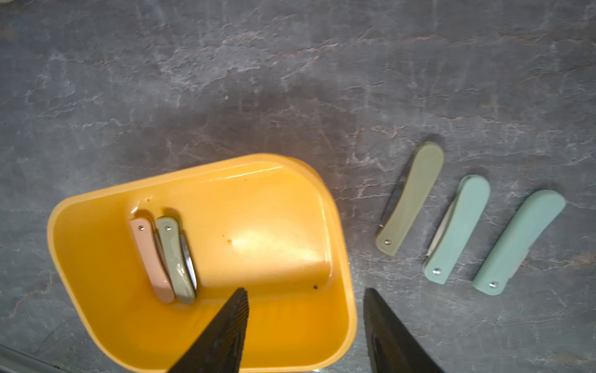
Distance from the claw tips to the pale blue folding fruit knife near (464, 211) is estimated at 16.0 centimetres.
